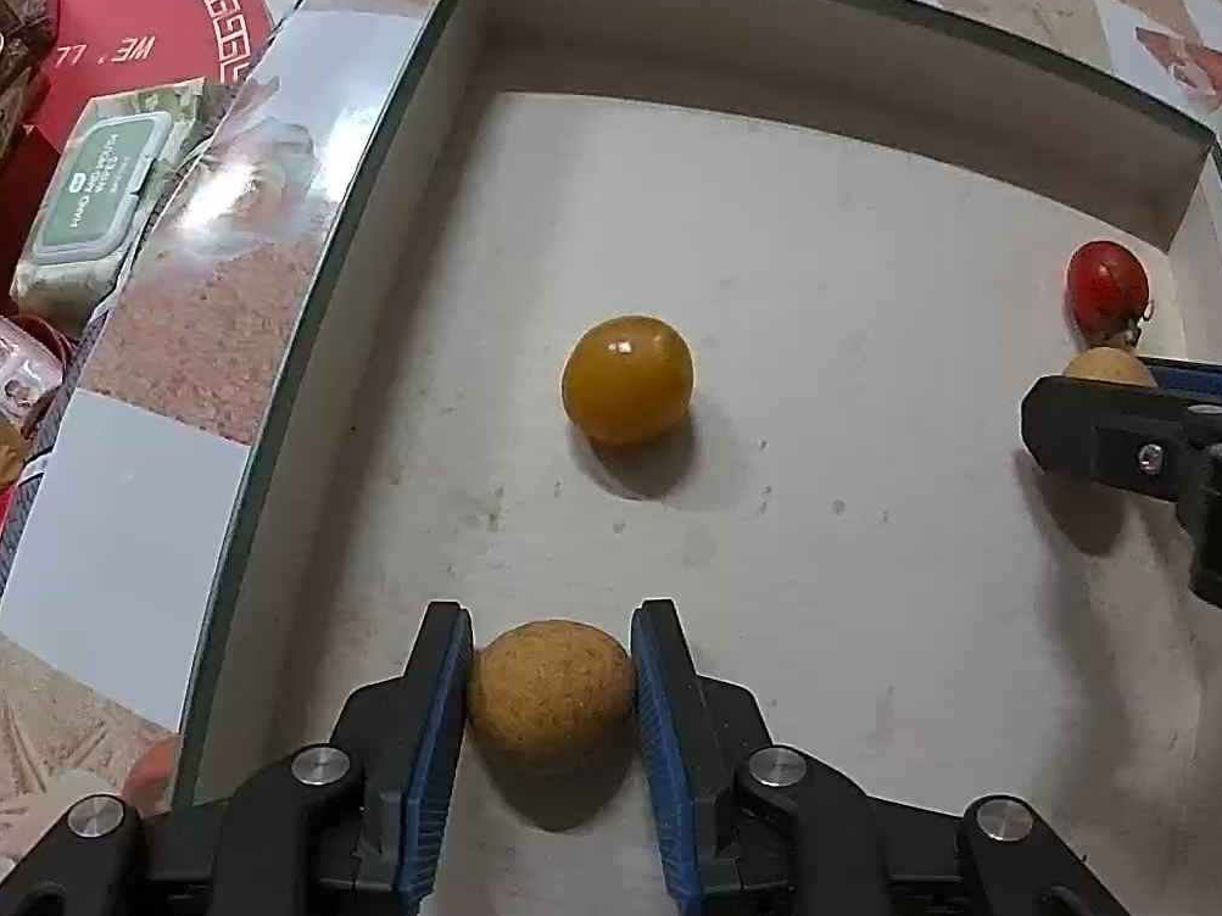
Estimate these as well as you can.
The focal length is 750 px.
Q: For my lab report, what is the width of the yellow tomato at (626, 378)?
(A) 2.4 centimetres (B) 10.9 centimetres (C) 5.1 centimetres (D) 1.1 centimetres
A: A
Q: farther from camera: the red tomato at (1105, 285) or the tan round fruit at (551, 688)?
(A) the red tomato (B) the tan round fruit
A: A
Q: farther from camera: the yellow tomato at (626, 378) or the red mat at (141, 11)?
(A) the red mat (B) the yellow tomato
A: A
